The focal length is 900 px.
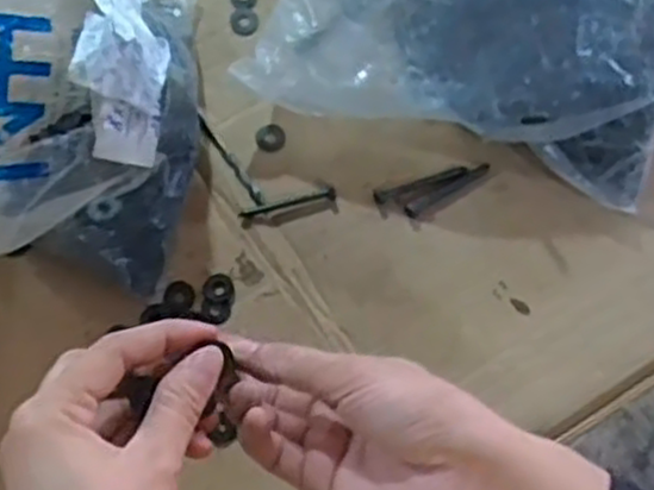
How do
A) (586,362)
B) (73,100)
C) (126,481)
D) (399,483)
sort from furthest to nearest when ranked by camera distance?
(586,362) → (73,100) → (399,483) → (126,481)

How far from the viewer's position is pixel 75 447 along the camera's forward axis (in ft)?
1.094

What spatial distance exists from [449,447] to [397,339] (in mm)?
201

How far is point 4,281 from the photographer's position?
0.557 meters

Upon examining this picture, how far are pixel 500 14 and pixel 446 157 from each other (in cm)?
9.9

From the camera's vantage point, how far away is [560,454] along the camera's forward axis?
0.365 meters

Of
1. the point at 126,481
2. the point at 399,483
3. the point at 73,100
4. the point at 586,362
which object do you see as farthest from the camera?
the point at 586,362

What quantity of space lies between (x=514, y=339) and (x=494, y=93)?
0.152 meters

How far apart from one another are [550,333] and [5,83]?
1.150ft

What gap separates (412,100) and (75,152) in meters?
0.206

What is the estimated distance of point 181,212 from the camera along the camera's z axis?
57.5 cm

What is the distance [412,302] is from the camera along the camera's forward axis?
0.567 metres

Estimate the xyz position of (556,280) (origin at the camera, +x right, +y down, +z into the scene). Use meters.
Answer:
(0.143, 0.022, 0.575)

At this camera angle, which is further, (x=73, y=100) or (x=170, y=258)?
(x=170, y=258)

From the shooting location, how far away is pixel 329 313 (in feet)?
1.845

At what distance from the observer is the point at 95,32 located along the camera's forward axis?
474 millimetres

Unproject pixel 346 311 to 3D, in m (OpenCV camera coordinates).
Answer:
(0.012, 0.041, 0.563)

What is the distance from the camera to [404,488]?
0.370 meters

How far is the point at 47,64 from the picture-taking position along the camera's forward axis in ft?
1.565

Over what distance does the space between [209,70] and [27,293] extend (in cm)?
19.0

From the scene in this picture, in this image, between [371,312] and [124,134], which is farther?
[371,312]

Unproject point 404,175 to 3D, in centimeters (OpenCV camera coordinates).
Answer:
(5.0, -4.5, 59.1)

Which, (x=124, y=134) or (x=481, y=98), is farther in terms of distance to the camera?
(x=481, y=98)
